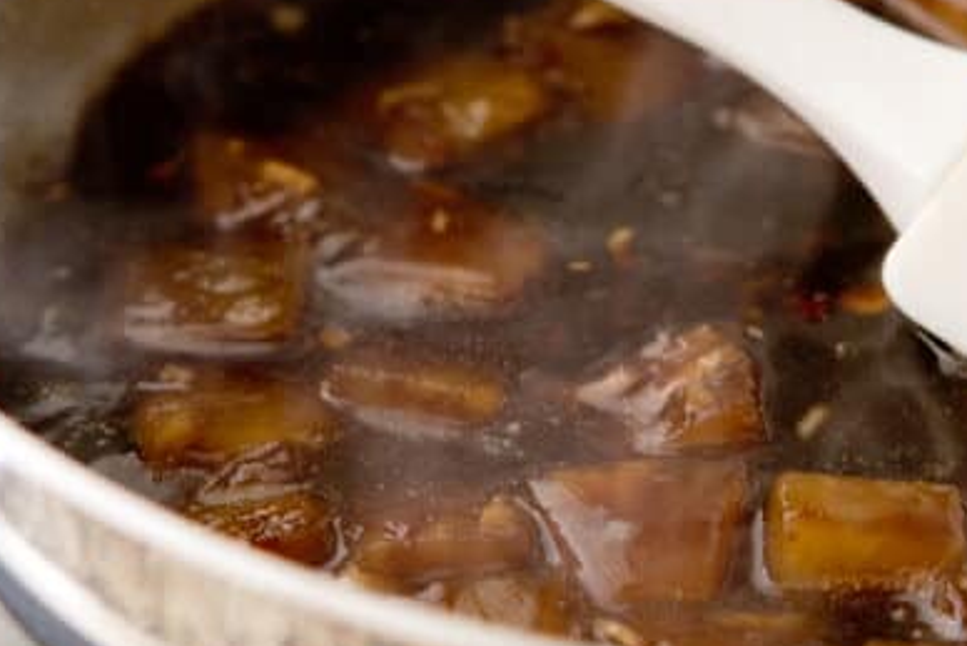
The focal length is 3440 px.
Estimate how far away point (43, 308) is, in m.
0.40
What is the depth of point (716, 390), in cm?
37.3
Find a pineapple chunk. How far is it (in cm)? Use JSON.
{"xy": [437, 263], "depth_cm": 39.9}
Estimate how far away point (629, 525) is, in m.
0.36
